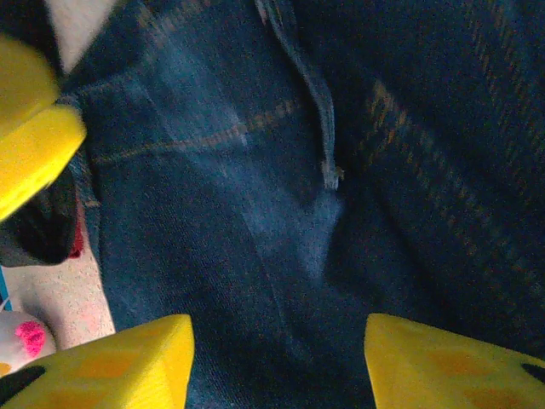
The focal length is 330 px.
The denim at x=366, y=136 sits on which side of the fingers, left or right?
right
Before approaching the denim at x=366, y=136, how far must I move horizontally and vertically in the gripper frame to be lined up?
right: 3.1 centimeters and up: 4.3 centimeters
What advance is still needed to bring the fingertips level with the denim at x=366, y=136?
4.7 centimeters
